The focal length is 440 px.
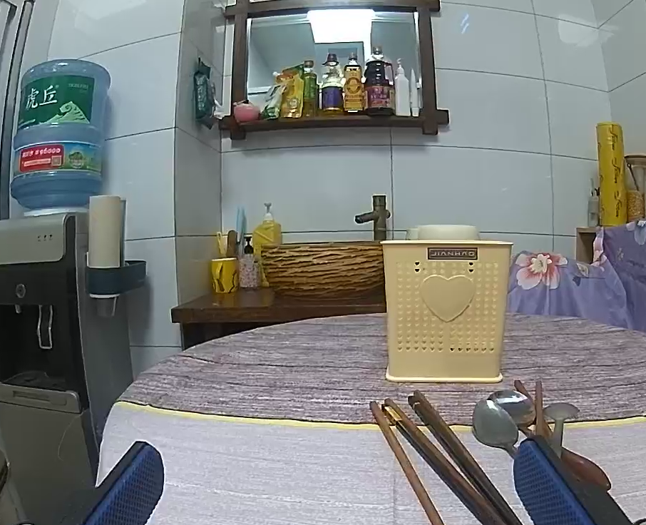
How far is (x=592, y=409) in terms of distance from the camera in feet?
1.142

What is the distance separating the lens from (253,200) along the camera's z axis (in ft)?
4.982

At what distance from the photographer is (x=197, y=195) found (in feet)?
4.251

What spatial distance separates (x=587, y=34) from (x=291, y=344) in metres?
1.710

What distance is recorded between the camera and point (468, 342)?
17.82 inches

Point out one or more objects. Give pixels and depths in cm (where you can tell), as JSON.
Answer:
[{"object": "round table", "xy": [281, 517], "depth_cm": 22.8}, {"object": "cream perforated utensil holder", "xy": [446, 310], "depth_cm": 45.3}, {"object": "water dispenser", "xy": [42, 294]}, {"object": "wooden sink stand", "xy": [267, 302], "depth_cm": 111.8}]

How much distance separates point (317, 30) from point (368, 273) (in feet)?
3.224

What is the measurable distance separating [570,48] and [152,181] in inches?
62.40

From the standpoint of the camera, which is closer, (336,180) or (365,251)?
(365,251)

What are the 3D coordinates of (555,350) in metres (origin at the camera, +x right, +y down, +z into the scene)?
(0.330, 0.117, 0.549)

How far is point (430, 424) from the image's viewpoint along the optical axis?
345 mm

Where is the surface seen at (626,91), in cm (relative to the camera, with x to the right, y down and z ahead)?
(111.2, -68.4, 126.1)

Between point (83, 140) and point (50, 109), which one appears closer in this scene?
point (50, 109)

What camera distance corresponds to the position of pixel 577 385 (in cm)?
41.5

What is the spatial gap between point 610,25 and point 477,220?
1.022 m

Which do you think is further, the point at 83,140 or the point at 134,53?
the point at 134,53

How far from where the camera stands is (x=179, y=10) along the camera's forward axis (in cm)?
109.0

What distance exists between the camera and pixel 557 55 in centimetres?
139.5
